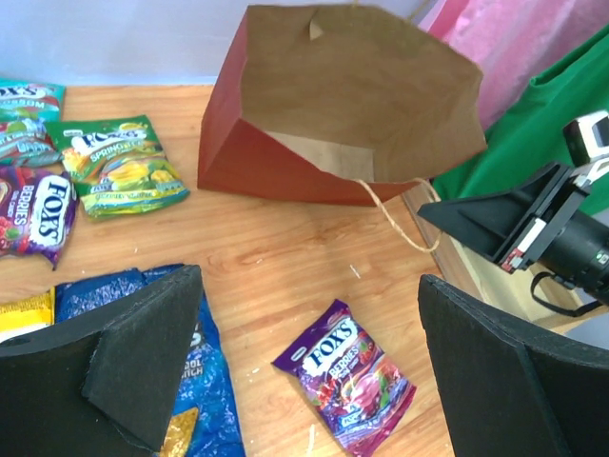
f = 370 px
A crop window starts centred on the image; to bring it closer to the green packet at pixel (121,171), should it slide right or left?
Answer: left
If the yellow wrapper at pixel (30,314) were pushed directly away from the centre of the photo, which way would it move in the image, right or left?
Answer: left
After rotating the image a quarter turn to the left, would the purple packet at pixel (360,394) sit above or below the yellow wrapper?
Answer: above
Reading the image line by line, starting at the top like a page of text, which of the purple packet at pixel (360,394) or the yellow wrapper comes later?
Answer: the purple packet
Could a small rightward step, from the camera's view, help line the gripper up with the green packet at pixel (121,171)?
Answer: no
If a banner gradually covered the image from the bottom up, which of the yellow wrapper or the purple packet at pixel (360,394) would be hidden first?
Answer: the purple packet
